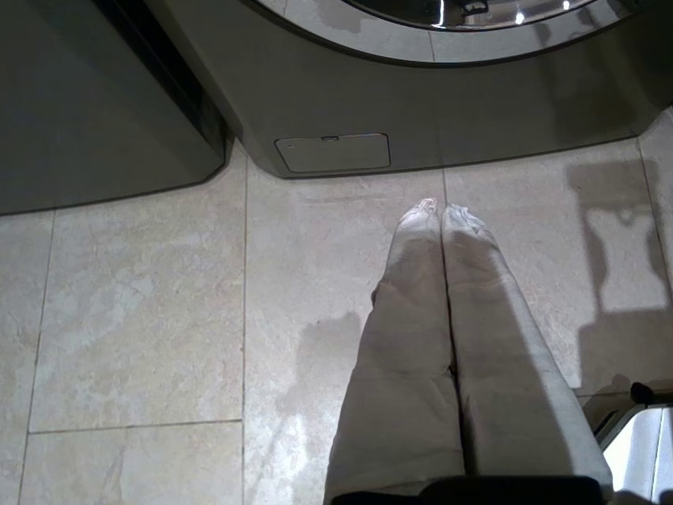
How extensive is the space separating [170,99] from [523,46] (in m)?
0.442

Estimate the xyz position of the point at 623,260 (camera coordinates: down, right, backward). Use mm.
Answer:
(11, 448, -767)

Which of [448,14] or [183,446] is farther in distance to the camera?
[183,446]

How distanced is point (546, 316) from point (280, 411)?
1.402 ft

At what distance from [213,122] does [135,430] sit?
19.06 inches

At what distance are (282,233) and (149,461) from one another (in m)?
0.398

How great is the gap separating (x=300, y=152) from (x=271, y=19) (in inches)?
11.25

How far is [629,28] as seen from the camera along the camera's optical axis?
1.734 feet

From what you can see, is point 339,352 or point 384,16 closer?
point 384,16

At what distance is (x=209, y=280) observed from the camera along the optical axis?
86.4 centimetres

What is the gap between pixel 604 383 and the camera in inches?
28.52

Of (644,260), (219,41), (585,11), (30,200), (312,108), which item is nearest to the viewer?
(585,11)

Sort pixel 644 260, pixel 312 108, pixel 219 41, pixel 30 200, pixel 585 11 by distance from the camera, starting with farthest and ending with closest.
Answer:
pixel 30 200 → pixel 644 260 → pixel 312 108 → pixel 219 41 → pixel 585 11

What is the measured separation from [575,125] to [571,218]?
0.151 metres

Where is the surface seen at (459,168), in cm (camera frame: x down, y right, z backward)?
(-13.9, 20.6, -84.6)

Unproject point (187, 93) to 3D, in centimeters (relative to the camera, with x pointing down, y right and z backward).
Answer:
(-21.7, -20.0, -73.1)

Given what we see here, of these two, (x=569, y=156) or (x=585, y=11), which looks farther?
(x=569, y=156)

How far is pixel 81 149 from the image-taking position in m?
0.745

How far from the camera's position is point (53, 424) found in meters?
0.842

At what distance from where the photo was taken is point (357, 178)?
87.0 centimetres

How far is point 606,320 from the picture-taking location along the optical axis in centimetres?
74.7

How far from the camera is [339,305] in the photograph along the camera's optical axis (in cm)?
81.9

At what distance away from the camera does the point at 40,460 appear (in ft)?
2.724
